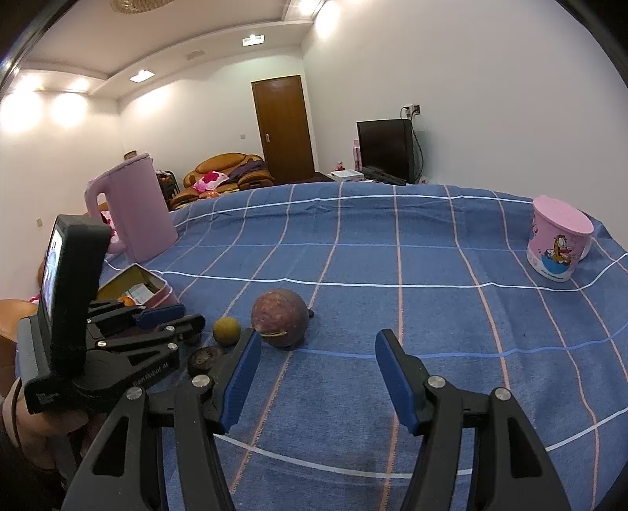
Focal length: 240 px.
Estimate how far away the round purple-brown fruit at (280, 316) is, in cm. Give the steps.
True span ~ 4.8 cm
Edge pixels: (261, 295), (301, 339)
Span in pixels = sqrt((301 - 261)**2 + (339 - 295)**2) = 59 px
Distance from the camera = focal length * true span / span in pixels = 240 * 4.8 / 59 = 19.5 cm
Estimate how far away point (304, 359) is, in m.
0.186
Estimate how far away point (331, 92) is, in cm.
253.7
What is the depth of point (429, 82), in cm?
102.0
